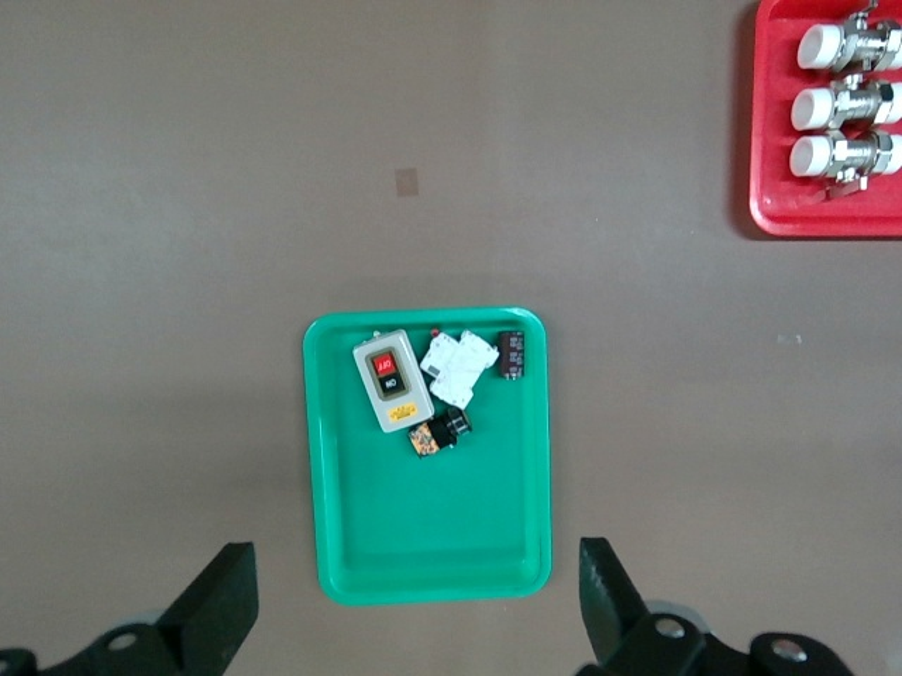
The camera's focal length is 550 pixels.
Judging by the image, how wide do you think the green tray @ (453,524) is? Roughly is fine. About 27 cm across.
